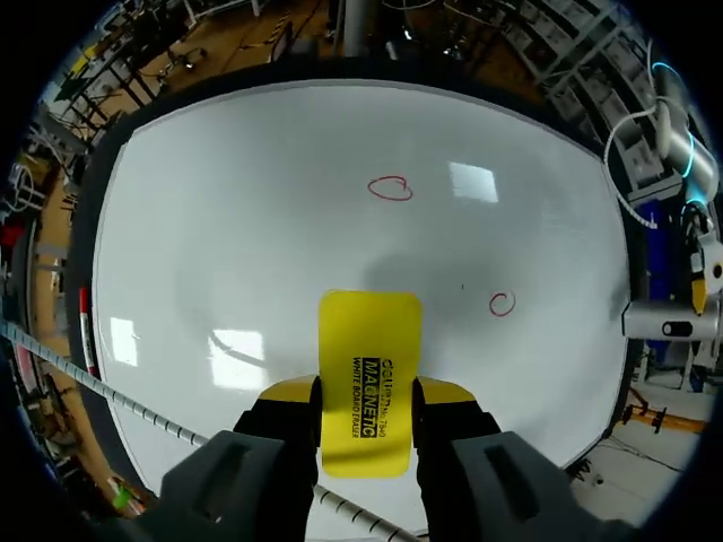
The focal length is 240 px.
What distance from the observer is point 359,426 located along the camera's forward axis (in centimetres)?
9.4

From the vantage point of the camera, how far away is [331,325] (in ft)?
0.323

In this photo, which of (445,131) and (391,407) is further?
(445,131)

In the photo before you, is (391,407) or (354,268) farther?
(354,268)

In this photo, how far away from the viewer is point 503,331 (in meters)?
0.202

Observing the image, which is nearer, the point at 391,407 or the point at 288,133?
the point at 391,407

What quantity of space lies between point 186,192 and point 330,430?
0.798 ft

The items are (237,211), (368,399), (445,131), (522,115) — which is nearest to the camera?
(368,399)

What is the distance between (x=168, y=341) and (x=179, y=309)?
36mm

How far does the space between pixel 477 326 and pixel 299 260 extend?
0.167 meters

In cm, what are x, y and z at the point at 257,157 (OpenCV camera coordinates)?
(-10.5, -11.4, 19.0)

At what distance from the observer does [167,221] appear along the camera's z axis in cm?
17.4

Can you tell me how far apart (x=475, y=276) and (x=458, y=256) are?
0.024 meters

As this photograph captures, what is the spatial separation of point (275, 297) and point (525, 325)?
24.4cm

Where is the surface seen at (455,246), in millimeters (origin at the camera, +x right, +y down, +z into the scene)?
(80, -27, 203)

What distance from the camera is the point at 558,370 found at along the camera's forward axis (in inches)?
8.22

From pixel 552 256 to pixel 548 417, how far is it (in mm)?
210

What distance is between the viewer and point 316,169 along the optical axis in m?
0.195

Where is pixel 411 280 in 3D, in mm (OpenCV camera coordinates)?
(37, 3, 196)

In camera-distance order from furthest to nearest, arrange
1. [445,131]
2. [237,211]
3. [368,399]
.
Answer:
1. [445,131]
2. [237,211]
3. [368,399]

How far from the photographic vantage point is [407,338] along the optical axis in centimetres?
10.1

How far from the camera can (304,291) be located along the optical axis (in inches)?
7.29

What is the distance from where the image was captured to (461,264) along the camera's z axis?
20.2 cm
